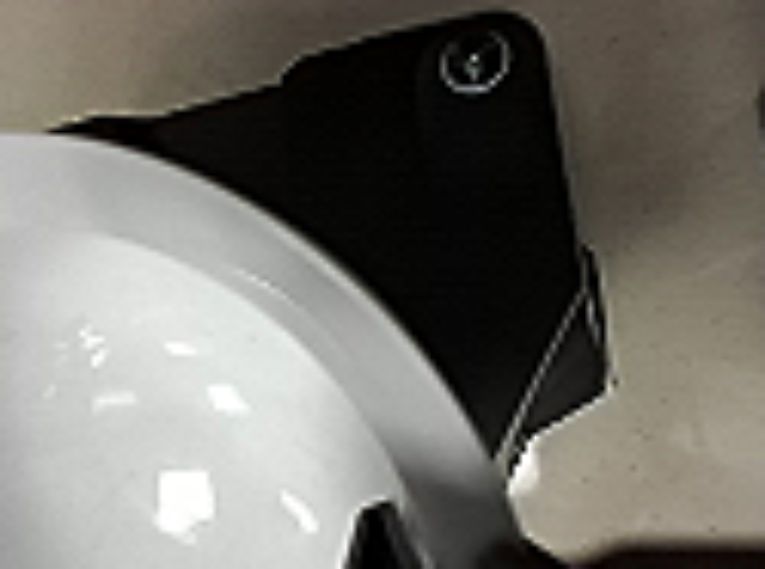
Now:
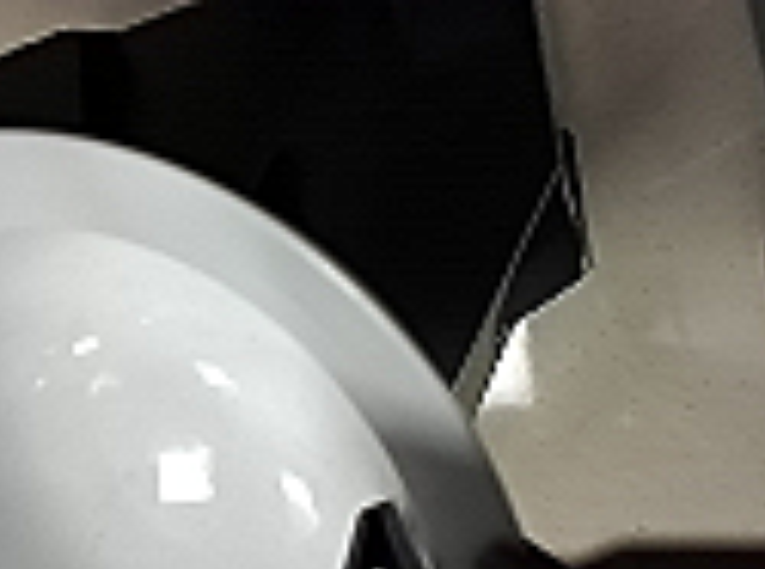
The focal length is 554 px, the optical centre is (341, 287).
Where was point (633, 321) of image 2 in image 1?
[650, 433]
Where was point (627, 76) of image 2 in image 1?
[643, 188]
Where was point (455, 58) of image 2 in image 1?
[481, 173]
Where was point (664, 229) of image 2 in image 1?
[681, 340]
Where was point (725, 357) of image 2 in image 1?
[748, 479]
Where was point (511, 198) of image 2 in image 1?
[534, 316]
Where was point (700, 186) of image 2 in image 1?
[718, 300]
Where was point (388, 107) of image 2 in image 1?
[413, 215]
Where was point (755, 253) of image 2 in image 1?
out of view
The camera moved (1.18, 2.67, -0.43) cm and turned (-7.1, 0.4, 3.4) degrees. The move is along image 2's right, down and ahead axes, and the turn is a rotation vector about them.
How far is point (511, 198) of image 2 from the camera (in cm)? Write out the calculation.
In image 1: (534, 316)
Lens distortion: small
Corrected for the turn = (534, 316) rotated by (7.1, -0.4, -3.4) degrees = (529, 236)
Disparity in y = 236 - 198 = 38 px
Pixels from centre = 236 - 287 = -51 px
Depth = (focal length * move down - pixels from centre * move ahead) / disparity = (554 * 2.67 - (-51) * (-0.43)) / 38 = (1479.18 - 21.93) / 38 = 1457.25 / 38 = 38.3 cm
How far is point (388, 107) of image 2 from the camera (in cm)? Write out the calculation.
In image 1: (413, 215)
Lens distortion: small
Corrected for the turn = (413, 215) rotated by (7.1, -0.4, -3.4) degrees = (404, 140)
Disparity in y = 140 - 107 = 33 px
Pixels from centre = 140 - 287 = -147 px
Depth = (focal length * move down - pixels from centre * move ahead) / disparity = (554 * 2.67 - (-147) * (-0.43)) / 33 = (1479.18 - 63.21) / 33 = 1415.97 / 33 = 42.9 cm
